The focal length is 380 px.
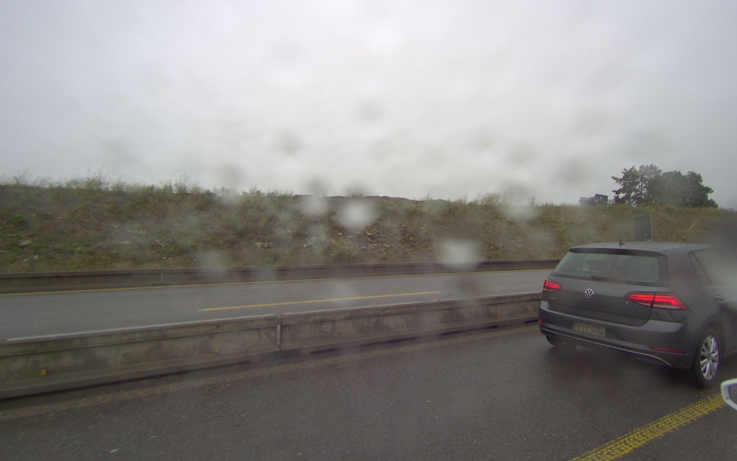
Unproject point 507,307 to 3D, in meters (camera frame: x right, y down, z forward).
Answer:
(2.41, 1.29, 6.55)

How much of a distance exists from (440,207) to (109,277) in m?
24.6

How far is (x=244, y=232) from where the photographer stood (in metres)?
19.6

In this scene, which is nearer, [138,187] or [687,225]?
[138,187]

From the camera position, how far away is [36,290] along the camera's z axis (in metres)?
8.89

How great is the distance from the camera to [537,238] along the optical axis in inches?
1195

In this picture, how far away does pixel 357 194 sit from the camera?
27.4m

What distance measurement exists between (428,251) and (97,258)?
654 inches

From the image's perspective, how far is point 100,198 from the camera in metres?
18.6

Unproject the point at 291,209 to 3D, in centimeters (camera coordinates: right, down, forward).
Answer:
(-471, -123, 2326)

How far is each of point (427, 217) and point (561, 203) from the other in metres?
19.6

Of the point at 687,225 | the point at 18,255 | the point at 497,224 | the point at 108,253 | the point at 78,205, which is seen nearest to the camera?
the point at 18,255

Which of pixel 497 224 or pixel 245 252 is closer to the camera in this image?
pixel 245 252

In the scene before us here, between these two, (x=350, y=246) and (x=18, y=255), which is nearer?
(x=18, y=255)

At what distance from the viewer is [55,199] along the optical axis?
17458 mm

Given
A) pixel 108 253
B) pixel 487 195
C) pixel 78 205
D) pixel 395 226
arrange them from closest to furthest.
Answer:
pixel 108 253
pixel 78 205
pixel 395 226
pixel 487 195

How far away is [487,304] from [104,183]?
1996cm

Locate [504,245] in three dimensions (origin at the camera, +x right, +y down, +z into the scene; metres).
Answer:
(9.84, 1.06, 27.42)

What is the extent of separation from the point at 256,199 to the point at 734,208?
259 ft

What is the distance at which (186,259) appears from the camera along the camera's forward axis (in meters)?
14.3

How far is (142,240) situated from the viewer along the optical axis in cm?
1706

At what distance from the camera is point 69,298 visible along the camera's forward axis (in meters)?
8.01

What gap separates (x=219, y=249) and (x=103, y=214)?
5.40 meters
